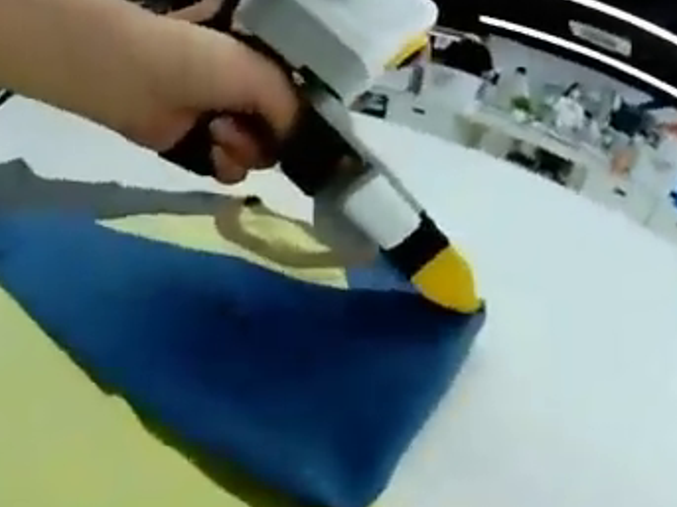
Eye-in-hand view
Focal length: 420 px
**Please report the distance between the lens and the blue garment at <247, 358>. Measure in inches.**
6.7 inches

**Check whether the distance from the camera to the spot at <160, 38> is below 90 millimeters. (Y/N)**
N

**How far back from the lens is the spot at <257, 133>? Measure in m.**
0.168 meters

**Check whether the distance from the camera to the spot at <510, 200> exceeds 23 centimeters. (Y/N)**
Y

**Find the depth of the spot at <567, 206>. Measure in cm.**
65.6 centimeters

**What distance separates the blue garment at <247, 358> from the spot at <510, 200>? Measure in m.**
0.509 meters

